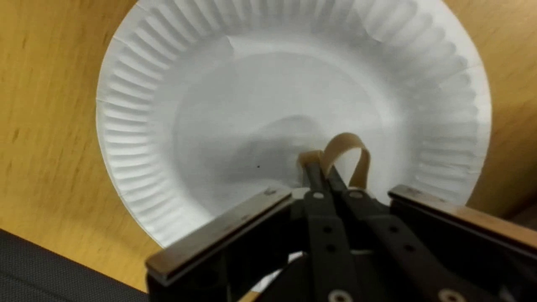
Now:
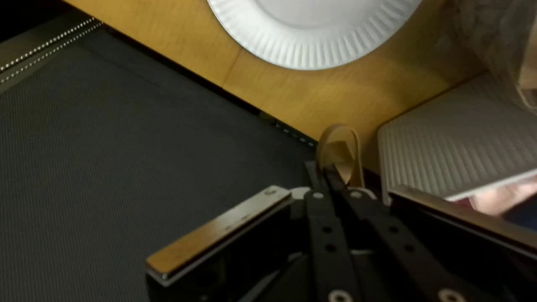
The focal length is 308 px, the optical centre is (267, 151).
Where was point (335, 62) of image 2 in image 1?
hidden
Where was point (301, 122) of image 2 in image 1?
out of view
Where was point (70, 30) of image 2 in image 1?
out of view
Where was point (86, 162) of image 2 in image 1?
out of view
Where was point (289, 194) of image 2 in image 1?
on the gripper
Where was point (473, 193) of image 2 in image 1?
out of view
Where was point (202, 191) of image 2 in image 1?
out of view
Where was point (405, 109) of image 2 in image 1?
out of view
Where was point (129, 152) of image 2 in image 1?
out of view
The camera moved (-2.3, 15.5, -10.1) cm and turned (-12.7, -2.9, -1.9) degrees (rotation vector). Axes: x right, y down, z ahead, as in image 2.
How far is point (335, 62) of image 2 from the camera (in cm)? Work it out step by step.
Match in image 1: hidden, so can't triangulate
Depth by eye: about 34.9 cm
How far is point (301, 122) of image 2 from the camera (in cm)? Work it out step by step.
Match in image 1: out of view, so can't triangulate
Depth by eye: about 42.7 cm
